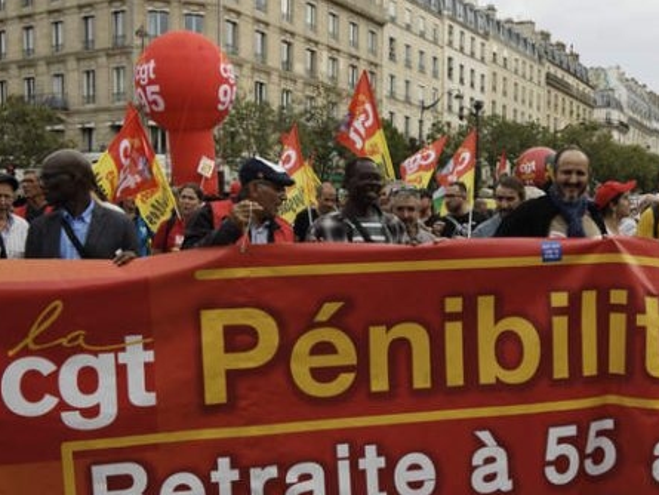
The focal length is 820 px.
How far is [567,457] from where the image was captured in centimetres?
404

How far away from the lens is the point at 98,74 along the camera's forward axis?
156ft

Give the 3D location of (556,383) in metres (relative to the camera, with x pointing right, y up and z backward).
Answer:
(1.15, -0.69, -4.06)

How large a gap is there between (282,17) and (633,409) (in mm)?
50370

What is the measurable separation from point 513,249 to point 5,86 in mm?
52838

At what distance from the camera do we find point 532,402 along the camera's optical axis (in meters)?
4.03

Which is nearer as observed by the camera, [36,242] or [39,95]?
[36,242]

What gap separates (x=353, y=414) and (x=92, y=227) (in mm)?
1768

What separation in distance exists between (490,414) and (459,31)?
233 ft

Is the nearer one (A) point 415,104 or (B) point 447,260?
(B) point 447,260

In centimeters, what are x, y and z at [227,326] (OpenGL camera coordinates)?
(-48, -37, -390)

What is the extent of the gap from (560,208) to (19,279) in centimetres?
289

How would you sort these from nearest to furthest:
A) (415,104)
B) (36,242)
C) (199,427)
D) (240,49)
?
(199,427), (36,242), (240,49), (415,104)

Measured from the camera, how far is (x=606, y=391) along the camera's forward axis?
13.5 feet

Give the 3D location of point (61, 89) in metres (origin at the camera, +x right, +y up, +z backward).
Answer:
(-15.39, 9.06, -49.19)

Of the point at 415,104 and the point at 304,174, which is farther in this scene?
the point at 415,104

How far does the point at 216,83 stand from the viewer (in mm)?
11625

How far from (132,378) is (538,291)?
202 cm

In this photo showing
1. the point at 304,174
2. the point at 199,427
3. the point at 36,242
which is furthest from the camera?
the point at 304,174

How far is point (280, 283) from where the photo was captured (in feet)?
12.9

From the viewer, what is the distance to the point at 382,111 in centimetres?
5959

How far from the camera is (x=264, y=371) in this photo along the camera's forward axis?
3894 millimetres

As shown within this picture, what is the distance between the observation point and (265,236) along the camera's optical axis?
5.23 meters
